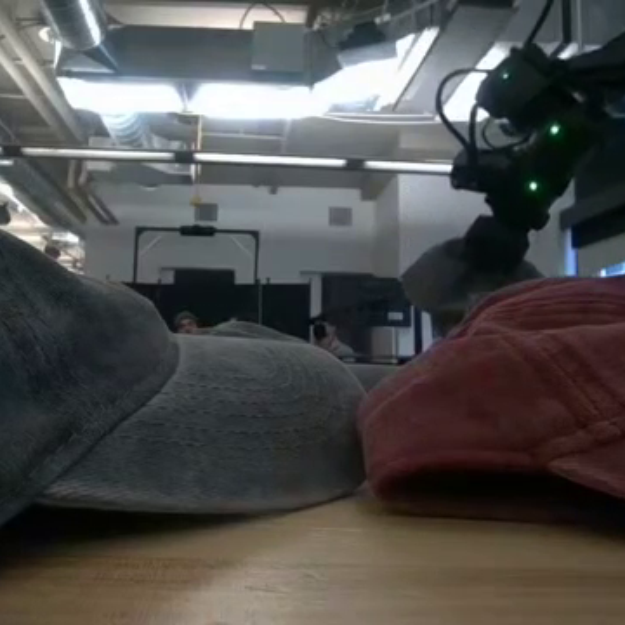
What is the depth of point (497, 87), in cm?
58.8
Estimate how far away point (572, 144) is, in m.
0.54
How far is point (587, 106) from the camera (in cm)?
52.8
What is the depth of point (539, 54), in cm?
57.6
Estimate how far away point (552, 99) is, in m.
0.55
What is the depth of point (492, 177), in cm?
60.4
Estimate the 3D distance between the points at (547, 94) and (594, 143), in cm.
6.6
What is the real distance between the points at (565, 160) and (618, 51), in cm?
9.9
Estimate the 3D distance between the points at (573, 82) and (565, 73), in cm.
1.3
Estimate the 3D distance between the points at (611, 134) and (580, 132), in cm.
2.5
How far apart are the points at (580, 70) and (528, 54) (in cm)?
7.9
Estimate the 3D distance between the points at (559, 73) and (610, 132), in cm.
7.5
